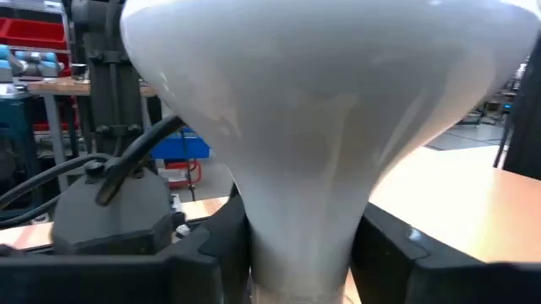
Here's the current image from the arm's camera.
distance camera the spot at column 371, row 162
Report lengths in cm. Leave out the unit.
6.2

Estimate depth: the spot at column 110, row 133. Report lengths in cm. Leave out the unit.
24.5

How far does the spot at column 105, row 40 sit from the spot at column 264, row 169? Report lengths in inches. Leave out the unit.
11.0

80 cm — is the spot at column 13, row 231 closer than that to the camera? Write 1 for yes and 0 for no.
1

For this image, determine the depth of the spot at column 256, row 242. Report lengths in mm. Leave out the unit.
83

